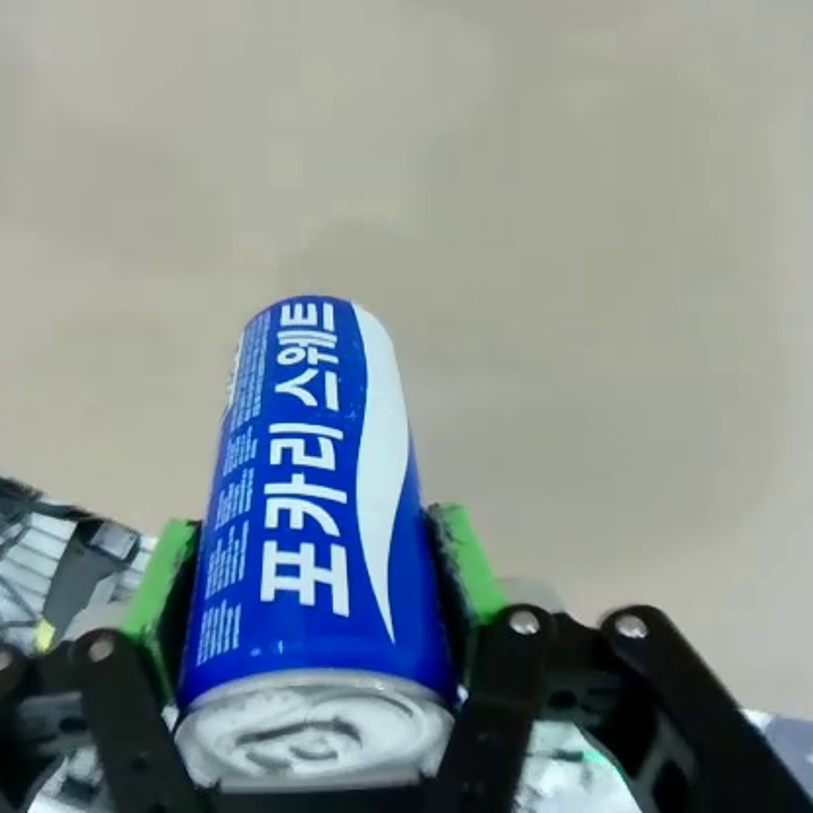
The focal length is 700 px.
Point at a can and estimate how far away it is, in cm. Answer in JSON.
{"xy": [318, 674], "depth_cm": 9.5}
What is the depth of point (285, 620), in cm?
10.1
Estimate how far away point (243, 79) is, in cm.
25.4
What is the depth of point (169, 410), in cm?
32.6
